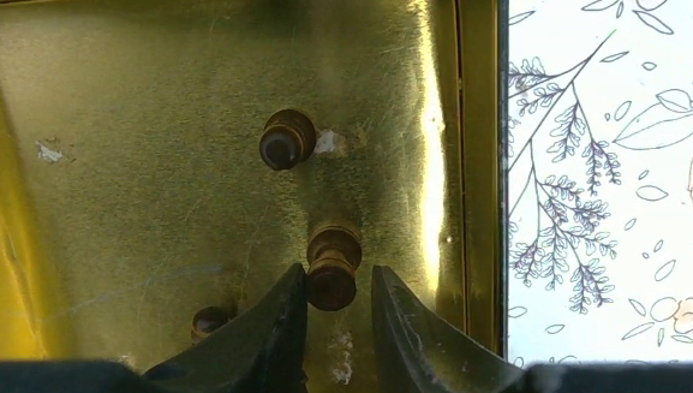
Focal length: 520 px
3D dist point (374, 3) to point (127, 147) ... 8.4 centimetres
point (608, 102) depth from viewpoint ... 15.5 centimetres
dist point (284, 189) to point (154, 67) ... 5.1 centimetres
